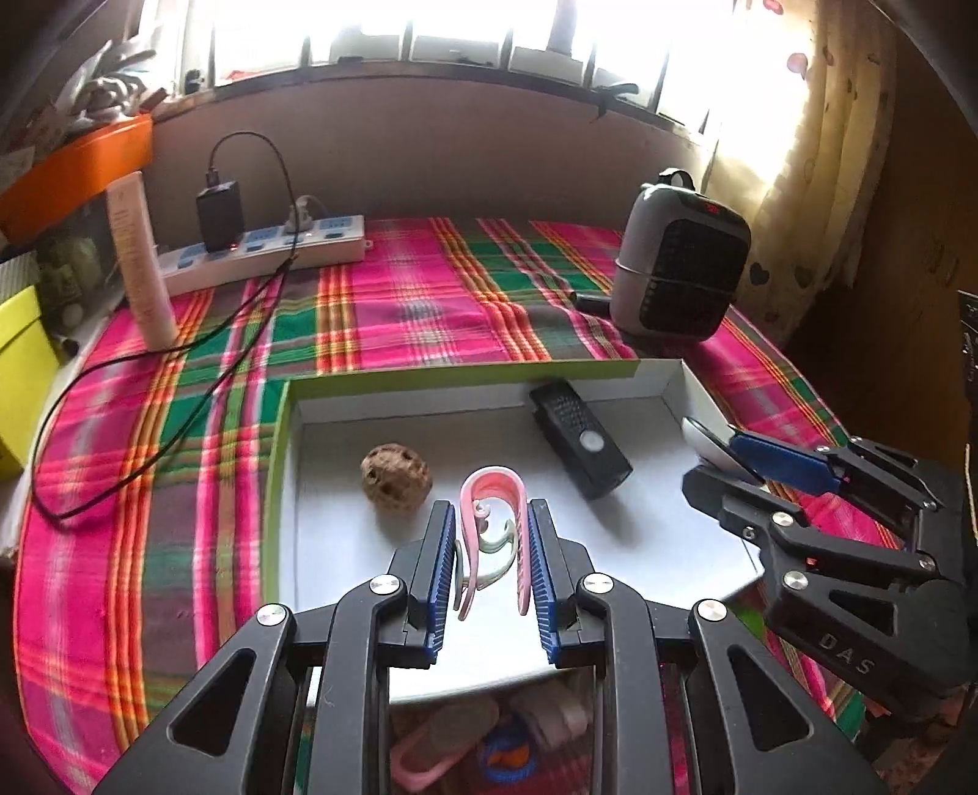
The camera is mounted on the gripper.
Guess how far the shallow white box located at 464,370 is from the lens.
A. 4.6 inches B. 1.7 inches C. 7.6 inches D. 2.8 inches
C
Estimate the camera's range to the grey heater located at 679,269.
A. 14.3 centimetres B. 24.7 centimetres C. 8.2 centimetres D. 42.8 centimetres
B
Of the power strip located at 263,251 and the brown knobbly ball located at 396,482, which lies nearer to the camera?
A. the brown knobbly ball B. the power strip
A
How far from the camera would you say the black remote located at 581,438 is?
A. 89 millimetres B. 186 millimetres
B
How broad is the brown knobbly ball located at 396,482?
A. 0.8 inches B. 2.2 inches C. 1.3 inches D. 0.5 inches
C
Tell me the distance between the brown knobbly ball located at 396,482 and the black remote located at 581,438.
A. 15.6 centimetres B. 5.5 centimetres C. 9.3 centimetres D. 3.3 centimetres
C
